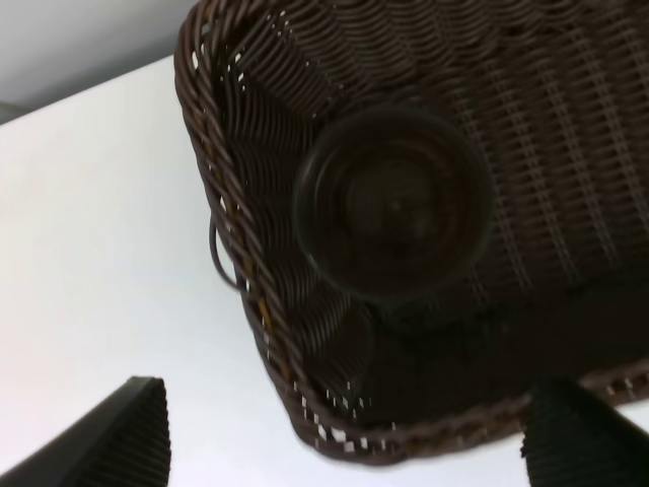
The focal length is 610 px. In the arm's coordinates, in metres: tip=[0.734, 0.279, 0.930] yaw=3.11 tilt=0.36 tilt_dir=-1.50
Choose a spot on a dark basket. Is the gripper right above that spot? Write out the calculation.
Dark basket: pixel (542, 80)
Spot straight below the gripper: (350, 294)
Gap right in the picture ~ 0.092 m
Gap up in the picture ~ 0.101 m
Picture right, in the arm's axes = (cos(yaw), sin(yaw)) = (cos(3.11), sin(3.11)) = (-1.000, 0.032)
Picture up, in the arm's axes = (-sin(yaw), cos(yaw)) = (-0.032, -1.000)
Move = gap right * picture right + gap up * picture up = 0.092 * (-1.000, 0.032) + 0.101 * (-0.032, -1.000) = (-0.095, -0.098) m
New position = tip + move = (0.734, 0.279) + (-0.095, -0.098) = (0.639, 0.181) m
Length of the move = sqrt((-0.095)**2 + (-0.098)**2) = 0.136 m
Lined up (within 0.02 m)? 0.136 >= 0.02, so no
